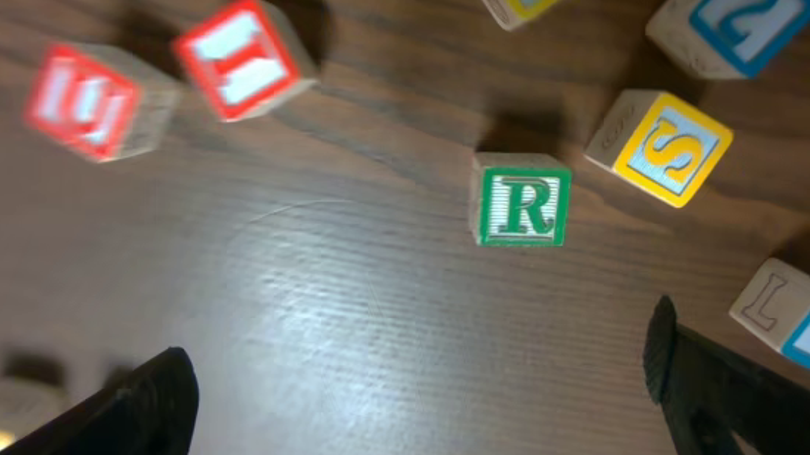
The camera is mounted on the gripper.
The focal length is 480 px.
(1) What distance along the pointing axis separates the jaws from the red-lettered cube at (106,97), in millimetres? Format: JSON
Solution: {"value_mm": 83}
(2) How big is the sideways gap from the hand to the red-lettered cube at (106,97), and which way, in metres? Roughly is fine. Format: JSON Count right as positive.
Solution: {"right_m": -0.10}
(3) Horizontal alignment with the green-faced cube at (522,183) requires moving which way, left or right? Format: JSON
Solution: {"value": "right"}
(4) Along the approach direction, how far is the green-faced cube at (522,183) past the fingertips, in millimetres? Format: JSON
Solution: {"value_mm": 77}
